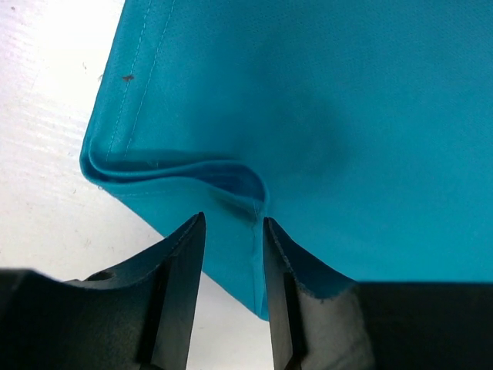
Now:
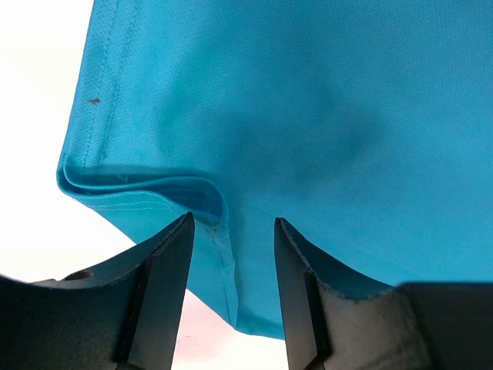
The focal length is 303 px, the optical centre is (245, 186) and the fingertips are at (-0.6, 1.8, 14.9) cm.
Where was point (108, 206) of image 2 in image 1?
[137, 194]
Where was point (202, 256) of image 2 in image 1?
[232, 244]
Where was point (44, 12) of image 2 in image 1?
out of view
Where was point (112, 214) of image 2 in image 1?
[140, 204]
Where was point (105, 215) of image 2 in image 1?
[132, 205]
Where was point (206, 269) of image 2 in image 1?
[237, 258]
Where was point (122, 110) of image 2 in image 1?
[156, 88]
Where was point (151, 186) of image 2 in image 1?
[184, 171]
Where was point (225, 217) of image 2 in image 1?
[266, 201]
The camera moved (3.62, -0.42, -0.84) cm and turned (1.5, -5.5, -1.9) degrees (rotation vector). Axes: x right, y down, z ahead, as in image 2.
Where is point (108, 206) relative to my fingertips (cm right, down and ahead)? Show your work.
In image 1: (137, 194)
Lens distortion: small
Corrected for the turn = (137, 194) rotated by (-1.5, 5.5, 1.9) degrees = (168, 199)
Parallax in x = 168 - 108 = 60 px
Pixels from centre = 168 - 245 = -77 px
Depth = (focal length * move right - pixels from centre * move ahead) / parallax = (303 * 3.62 - (-77) * (-0.84)) / 60 = (1096.86 - 64.68) / 60 = 1032.18 / 60 = 17.2 cm
Right of the camera = (x - centre x) * depth / focal length = (108 - 245) * 17.2 / 303 = -7.8 cm
Down from the camera = (y - centre y) * depth / focal length = (206 - 186) * 17.2 / 303 = 1.1 cm
From the fingertips = (right, down, depth) - fingertips = (-7.8, 1.1, 17.2) - (-0.6, 1.8, 14.9) = (-7.2, -0.7, 2.3) cm
Between the fingers? no
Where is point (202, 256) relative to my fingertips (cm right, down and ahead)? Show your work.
In image 1: (232, 244)
Lens distortion: small
Corrected for the turn = (232, 244) rotated by (-1.5, 5.5, 1.9) degrees = (259, 252)
Parallax in x = 259 - 202 = 57 px
Pixels from centre = 259 - 245 = 14 px
Depth = (focal length * move right - pixels from centre * move ahead) / parallax = (303 * 3.62 - 14 * (-0.84)) / 57 = (1096.86 - (-11.76)) / 57 = 1108.62 / 57 = 19.4 cm
Right of the camera = (x - centre x) * depth / focal length = (202 - 245) * 19.4 / 303 = -2.8 cm
Down from the camera = (y - centre y) * depth / focal length = (256 - 186) * 19.4 / 303 = 4.5 cm
From the fingertips = (right, down, depth) - fingertips = (-2.8, 4.5, 19.4) - (-0.6, 1.8, 14.9) = (-2.2, 2.7, 4.5) cm
Between the fingers? no
